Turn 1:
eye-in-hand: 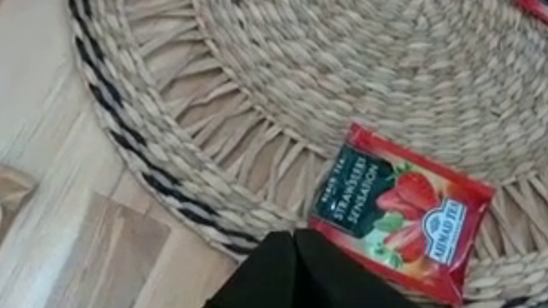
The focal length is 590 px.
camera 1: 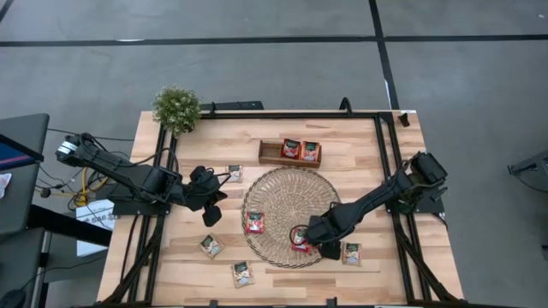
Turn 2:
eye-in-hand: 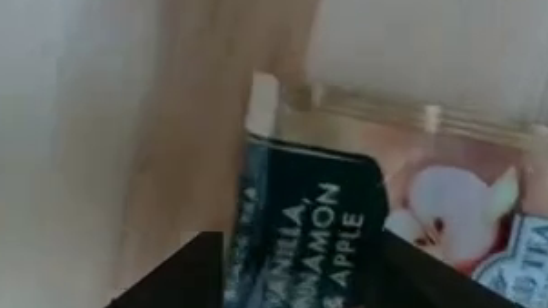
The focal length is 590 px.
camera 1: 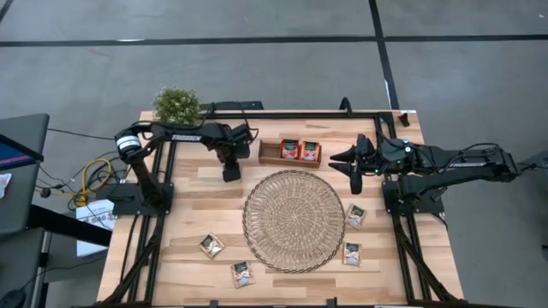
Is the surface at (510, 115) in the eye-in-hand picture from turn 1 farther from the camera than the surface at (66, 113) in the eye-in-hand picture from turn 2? Yes.
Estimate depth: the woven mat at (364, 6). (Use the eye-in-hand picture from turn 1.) 327 mm.
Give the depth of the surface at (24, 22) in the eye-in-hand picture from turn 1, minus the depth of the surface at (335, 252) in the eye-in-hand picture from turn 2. 189 mm.
